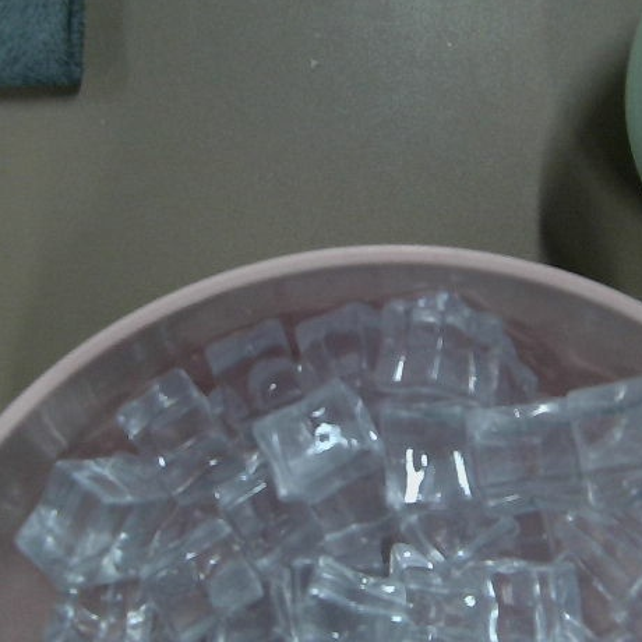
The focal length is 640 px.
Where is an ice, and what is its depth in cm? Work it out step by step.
Position in the image: (318, 443)
Edge pixels: (273, 468), (369, 417)
Apparent size = √((369 − 273)² + (468 − 417)²) = 109 px
True size ≈ 2.6 cm
Depth = focal length × true size ÷ apparent size = 640 × 2.6 ÷ 109 = 15.3 cm
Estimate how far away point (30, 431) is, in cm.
13.0
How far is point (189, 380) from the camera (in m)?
0.156
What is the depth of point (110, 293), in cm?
21.9
